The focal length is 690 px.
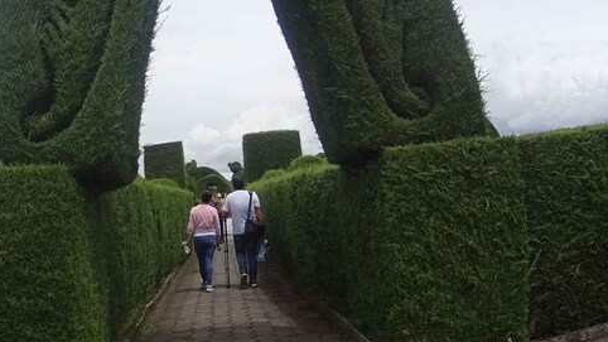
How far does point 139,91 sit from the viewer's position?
561 centimetres

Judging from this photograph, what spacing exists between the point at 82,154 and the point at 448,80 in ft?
9.93

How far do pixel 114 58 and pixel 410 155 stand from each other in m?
2.41

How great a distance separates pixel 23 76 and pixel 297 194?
19.1 feet

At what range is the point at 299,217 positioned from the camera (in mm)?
10093

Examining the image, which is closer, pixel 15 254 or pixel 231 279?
pixel 15 254

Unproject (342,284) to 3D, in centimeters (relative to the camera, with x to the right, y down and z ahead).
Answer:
(39, 120, 753)

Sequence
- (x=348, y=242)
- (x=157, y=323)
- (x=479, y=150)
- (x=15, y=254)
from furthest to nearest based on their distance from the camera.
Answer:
(x=157, y=323) > (x=348, y=242) > (x=479, y=150) > (x=15, y=254)

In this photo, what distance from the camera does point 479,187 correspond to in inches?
212

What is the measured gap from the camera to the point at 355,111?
563cm

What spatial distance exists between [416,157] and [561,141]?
4.13 feet

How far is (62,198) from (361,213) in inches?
99.8

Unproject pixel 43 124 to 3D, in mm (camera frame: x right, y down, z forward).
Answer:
(-2012, -359, 5120)

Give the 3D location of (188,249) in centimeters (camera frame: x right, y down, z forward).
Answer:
(-295, 197, 1737)

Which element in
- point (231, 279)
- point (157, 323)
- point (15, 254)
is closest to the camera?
point (15, 254)

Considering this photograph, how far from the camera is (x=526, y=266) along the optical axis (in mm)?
5488

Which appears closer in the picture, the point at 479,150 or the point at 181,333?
the point at 479,150

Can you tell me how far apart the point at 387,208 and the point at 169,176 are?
21.5m

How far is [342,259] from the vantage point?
7285 mm

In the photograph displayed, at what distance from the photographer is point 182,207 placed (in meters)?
18.8

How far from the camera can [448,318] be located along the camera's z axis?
5277 mm

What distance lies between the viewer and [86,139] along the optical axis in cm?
509

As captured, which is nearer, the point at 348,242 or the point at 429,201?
the point at 429,201
